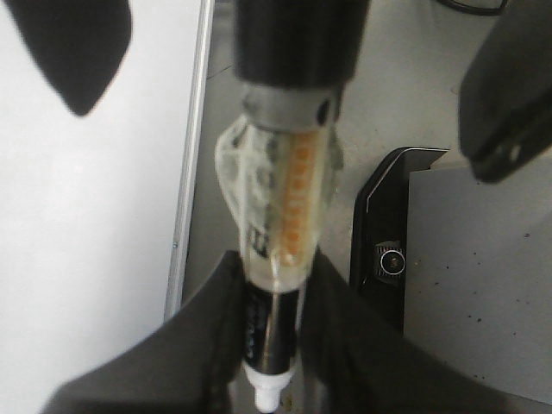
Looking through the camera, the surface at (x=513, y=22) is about 3 inches away.
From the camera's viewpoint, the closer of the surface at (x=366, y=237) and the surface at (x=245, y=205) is the surface at (x=245, y=205).
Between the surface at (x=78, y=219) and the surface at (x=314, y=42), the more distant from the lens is the surface at (x=78, y=219).
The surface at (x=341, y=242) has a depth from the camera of 42 inches.
